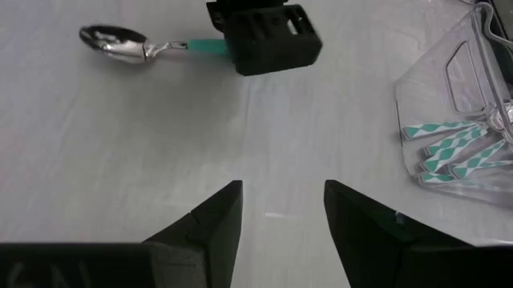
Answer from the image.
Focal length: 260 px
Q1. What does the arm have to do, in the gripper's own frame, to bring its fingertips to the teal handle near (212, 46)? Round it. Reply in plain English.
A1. In the end effector's own frame, reaching the teal handle near (212, 46) takes a move of 2 inches left, 2 inches up and 7 inches forward.

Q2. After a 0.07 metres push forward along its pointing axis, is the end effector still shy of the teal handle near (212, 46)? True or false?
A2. true

